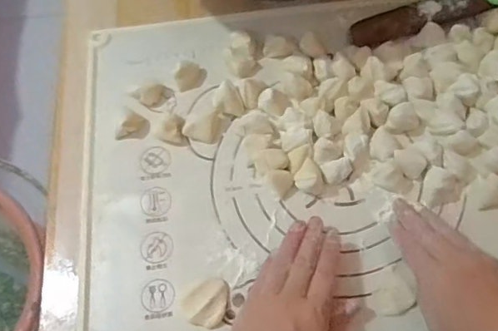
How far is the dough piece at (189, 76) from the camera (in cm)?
48.5
